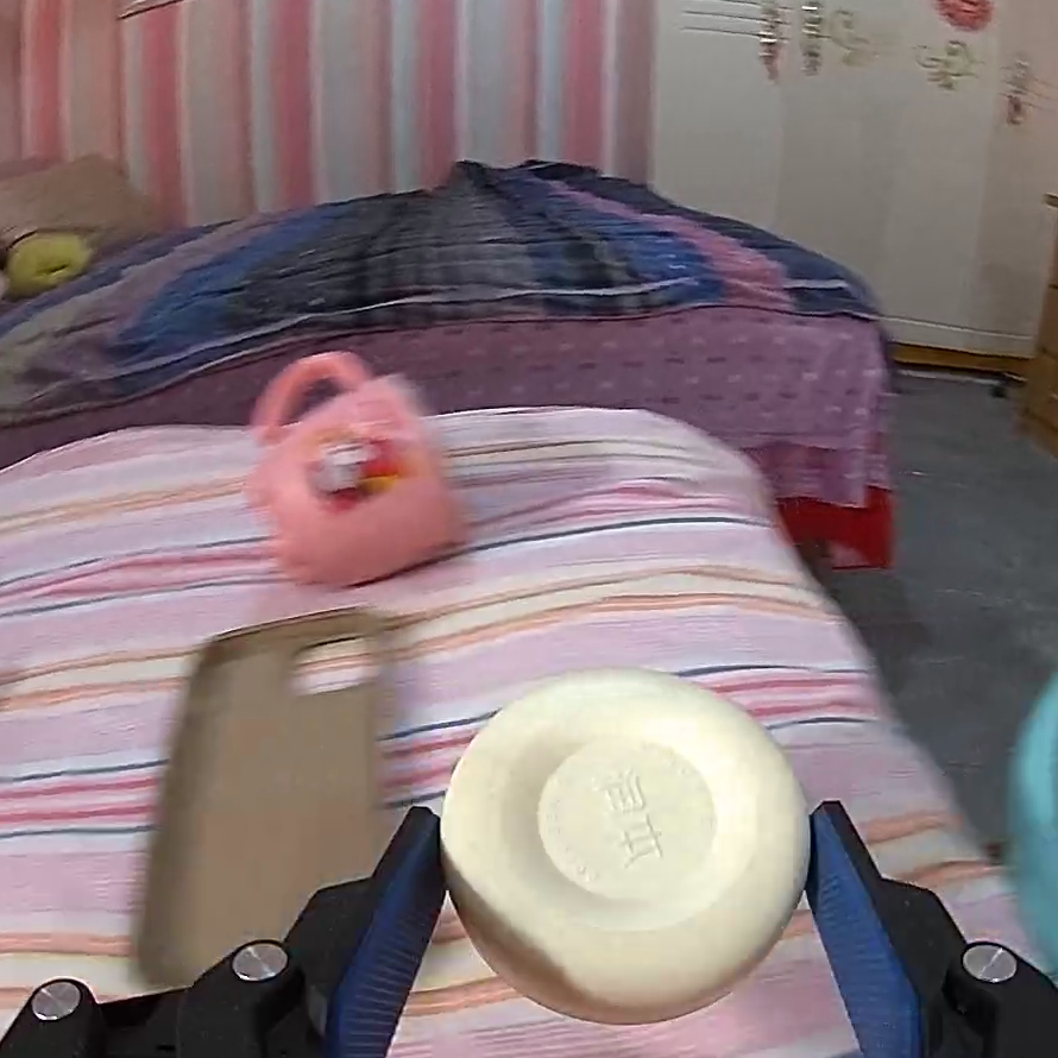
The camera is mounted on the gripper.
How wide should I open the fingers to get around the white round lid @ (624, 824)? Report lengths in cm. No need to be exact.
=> 6 cm wide.
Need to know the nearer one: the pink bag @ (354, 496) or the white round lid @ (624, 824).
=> Closer: the white round lid
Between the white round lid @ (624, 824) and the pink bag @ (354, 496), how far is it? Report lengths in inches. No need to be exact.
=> Best guess: 8 in.
